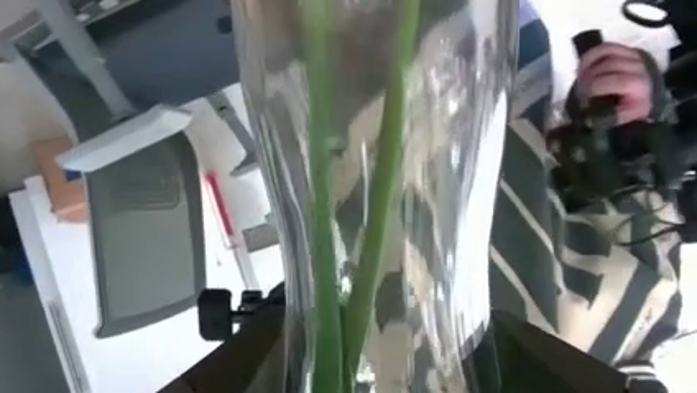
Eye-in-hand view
In the real scene, the surface at (291, 352) and the surface at (339, 79) are separated by 5 cm, point to point.
The estimated depth of the surface at (584, 372) from the camera is 7 cm.
The surface at (234, 365) is at a depth of 8 cm.
